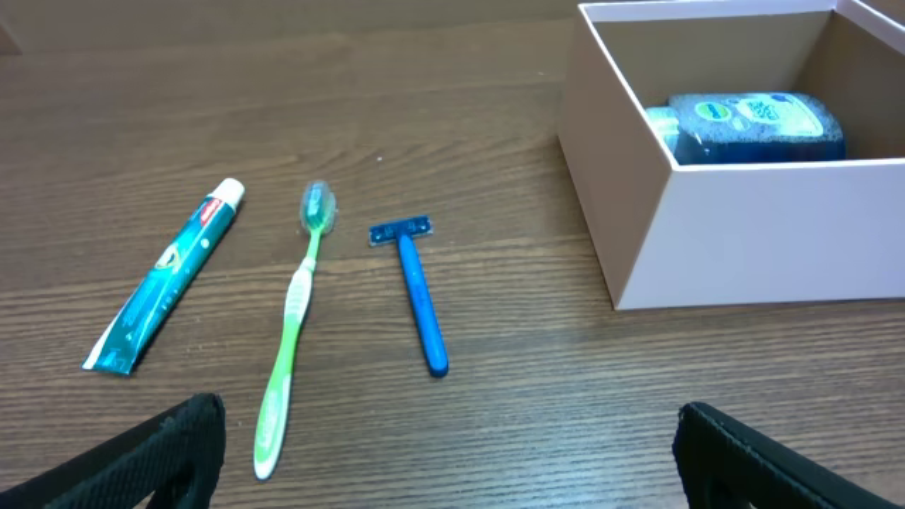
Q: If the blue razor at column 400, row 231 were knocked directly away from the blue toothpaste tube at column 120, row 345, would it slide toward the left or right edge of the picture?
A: Right.
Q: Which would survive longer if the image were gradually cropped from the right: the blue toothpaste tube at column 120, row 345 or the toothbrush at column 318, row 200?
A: The blue toothpaste tube.
